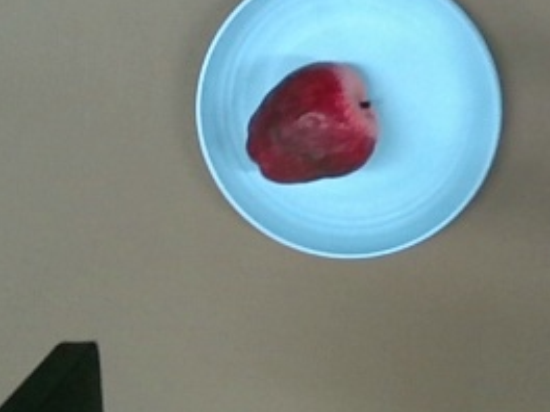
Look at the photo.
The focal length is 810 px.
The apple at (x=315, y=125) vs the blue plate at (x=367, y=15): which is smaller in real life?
the apple
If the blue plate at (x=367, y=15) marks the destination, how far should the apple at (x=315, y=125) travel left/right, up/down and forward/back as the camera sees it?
3.0 cm to the right, 7.1 cm up, 4.6 cm forward
